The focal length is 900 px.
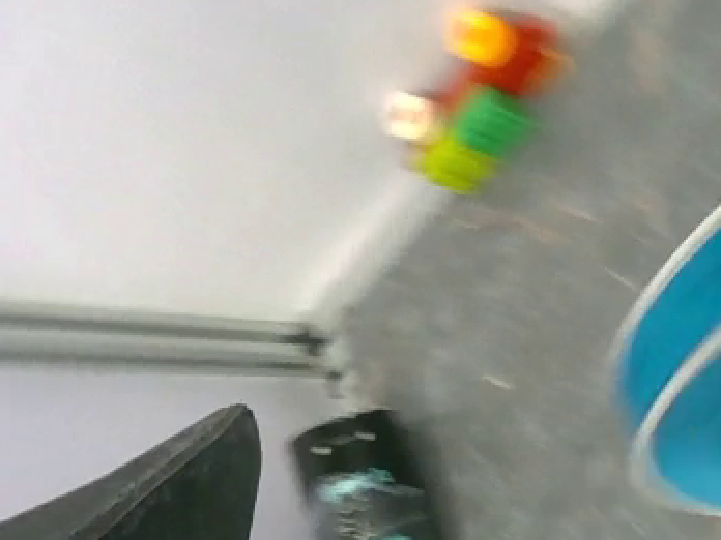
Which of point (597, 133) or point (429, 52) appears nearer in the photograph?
point (597, 133)

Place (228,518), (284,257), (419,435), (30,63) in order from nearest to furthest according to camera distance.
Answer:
1. (228,518)
2. (30,63)
3. (419,435)
4. (284,257)

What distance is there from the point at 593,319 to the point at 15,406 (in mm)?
332

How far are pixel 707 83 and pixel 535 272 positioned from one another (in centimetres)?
13.8

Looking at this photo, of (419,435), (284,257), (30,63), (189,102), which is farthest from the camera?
(284,257)

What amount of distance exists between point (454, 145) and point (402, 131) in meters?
0.041

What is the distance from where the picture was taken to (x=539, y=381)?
1.578 feet

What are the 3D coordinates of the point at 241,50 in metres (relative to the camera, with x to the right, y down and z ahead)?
(-0.057, -0.110, 0.475)

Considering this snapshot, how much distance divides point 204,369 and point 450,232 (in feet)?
0.675

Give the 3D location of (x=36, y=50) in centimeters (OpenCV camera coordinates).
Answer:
(-14.2, -9.9, 44.5)

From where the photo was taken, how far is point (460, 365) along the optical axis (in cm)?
53.0

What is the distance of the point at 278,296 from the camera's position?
0.651 metres

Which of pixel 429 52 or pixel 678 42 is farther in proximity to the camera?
pixel 429 52

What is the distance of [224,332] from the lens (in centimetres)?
65.2

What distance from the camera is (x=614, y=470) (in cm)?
43.6

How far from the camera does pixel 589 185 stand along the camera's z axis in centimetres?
46.9

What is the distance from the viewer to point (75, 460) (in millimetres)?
551

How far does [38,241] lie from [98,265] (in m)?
0.041

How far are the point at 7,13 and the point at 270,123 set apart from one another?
0.463 ft

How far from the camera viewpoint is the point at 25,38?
1.439ft

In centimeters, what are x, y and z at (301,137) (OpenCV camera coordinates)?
(-3.1, -7.6, 53.8)

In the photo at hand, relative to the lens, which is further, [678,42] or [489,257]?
[489,257]

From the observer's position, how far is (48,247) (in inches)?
21.63
